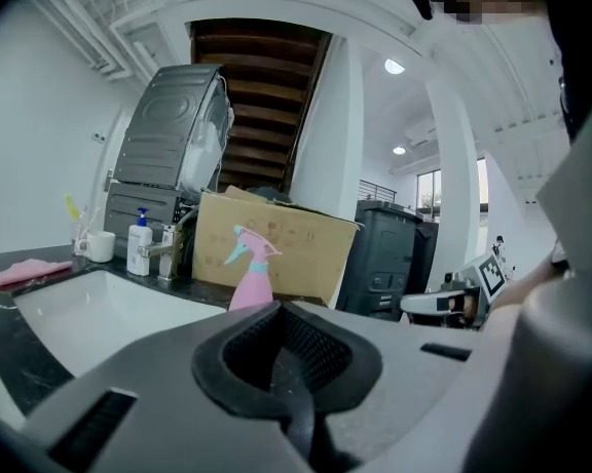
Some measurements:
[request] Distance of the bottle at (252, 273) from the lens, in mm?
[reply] About 246 mm.
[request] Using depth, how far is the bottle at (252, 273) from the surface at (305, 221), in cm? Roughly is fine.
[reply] About 26 cm.
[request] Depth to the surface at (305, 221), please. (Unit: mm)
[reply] About 462 mm.
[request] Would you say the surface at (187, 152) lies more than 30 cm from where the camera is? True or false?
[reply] True.
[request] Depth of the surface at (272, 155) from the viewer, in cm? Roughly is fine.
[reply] About 204 cm.
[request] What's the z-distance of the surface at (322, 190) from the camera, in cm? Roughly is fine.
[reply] About 101 cm.
